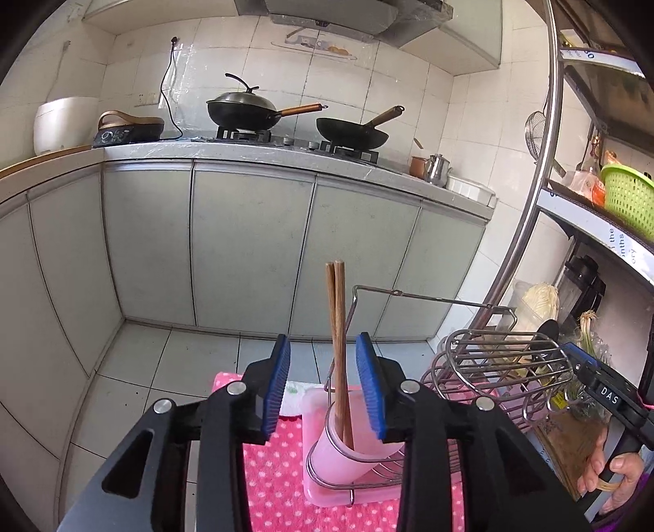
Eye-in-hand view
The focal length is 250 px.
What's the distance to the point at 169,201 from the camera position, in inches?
27.1 in

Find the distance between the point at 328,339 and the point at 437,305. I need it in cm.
55.1 cm

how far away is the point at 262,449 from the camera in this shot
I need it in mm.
256 mm

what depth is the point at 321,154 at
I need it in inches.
30.1 in

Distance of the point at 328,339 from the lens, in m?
1.141 m

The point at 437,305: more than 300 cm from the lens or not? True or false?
false

